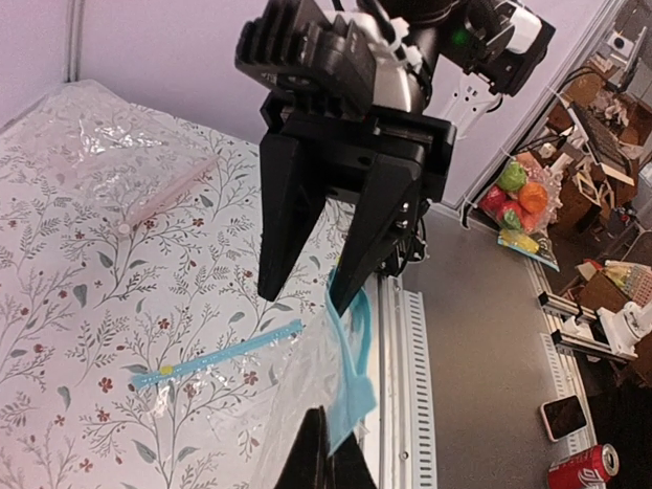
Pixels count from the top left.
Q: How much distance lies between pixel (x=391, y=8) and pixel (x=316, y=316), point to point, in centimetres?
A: Approx. 40.4 centimetres
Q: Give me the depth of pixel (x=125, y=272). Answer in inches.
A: Approx. 16.3 inches
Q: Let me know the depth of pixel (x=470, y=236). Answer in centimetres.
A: Approx. 80.5 centimetres
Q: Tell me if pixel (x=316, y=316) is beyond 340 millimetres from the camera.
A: Yes
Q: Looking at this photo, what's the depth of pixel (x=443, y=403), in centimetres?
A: Approx. 46.7 centimetres
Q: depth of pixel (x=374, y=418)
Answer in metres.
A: Approx. 0.416 metres
